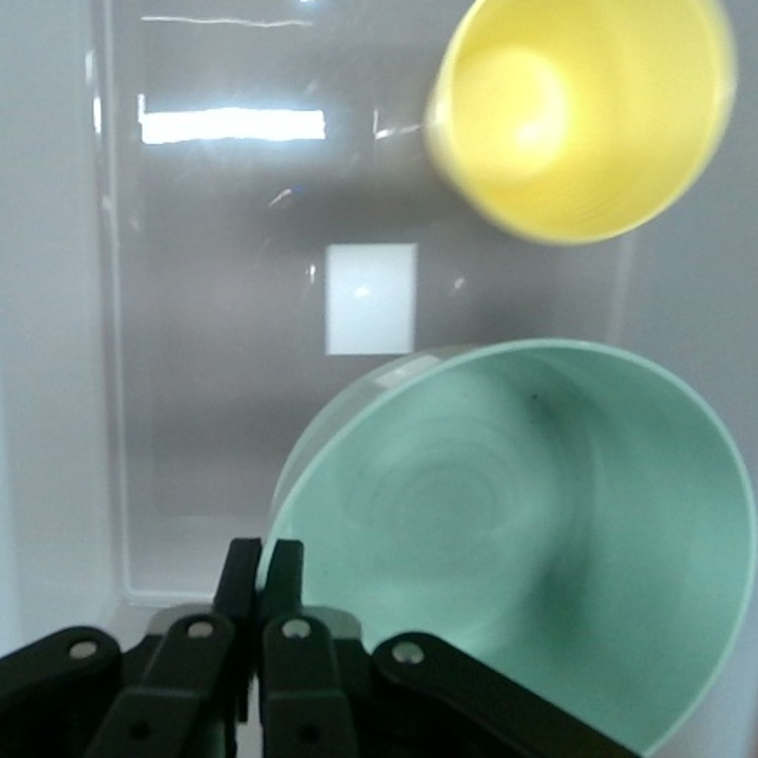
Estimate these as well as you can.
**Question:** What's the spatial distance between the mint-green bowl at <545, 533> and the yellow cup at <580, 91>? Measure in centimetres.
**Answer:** approx. 15.9 cm

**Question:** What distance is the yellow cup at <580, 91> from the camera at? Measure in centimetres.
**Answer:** approx. 24.4 cm

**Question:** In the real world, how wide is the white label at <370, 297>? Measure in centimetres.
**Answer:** approx. 3.7 cm

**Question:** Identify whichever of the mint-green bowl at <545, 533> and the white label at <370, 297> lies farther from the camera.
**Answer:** the white label

